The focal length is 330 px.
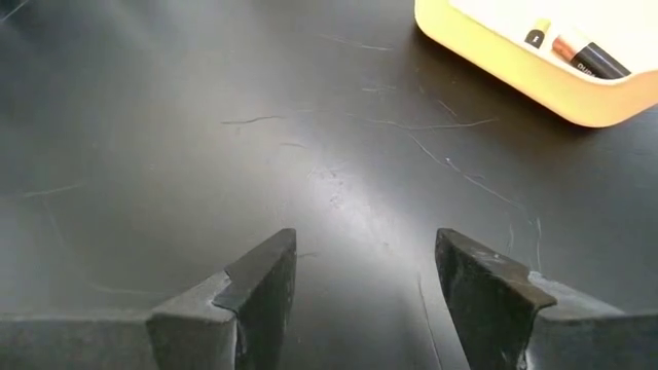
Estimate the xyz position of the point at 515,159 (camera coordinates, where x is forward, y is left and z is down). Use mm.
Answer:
(184, -101, -15)

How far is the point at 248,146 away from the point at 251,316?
13.8cm

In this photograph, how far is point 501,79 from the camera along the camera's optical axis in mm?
191

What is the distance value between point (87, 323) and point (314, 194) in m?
0.144

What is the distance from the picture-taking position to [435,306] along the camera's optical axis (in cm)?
15.5

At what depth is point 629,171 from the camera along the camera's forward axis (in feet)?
0.587

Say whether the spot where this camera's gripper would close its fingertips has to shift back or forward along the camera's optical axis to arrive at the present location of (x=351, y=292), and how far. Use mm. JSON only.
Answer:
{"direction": "forward", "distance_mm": 49}

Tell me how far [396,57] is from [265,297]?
0.611 feet

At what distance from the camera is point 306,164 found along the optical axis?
0.607ft

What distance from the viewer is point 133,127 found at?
7.73 inches

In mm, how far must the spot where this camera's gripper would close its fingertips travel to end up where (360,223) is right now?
63

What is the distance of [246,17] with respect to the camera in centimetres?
23.0

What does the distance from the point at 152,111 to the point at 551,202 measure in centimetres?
23.2

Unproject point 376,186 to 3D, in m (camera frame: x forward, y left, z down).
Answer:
(0.180, -0.024, 0.000)

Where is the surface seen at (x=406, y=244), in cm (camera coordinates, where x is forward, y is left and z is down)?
(16.7, -3.7, 2.9)

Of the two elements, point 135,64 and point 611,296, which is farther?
point 135,64

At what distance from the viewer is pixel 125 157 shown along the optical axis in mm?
189

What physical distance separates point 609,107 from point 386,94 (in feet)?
0.372

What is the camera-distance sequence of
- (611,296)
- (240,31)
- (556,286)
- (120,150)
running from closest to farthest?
(556,286)
(611,296)
(120,150)
(240,31)

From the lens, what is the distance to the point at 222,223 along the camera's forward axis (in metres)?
0.173

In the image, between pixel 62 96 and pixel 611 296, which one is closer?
pixel 611 296

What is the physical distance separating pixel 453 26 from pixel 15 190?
26.1 centimetres

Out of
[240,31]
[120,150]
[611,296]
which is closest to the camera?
[611,296]

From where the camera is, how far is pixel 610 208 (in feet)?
0.562

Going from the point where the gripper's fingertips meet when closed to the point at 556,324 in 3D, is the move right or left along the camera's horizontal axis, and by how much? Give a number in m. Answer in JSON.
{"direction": "right", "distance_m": 0.027}

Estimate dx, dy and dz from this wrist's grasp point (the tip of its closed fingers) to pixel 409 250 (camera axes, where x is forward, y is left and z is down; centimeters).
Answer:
(5.7, -2.8, 1.3)
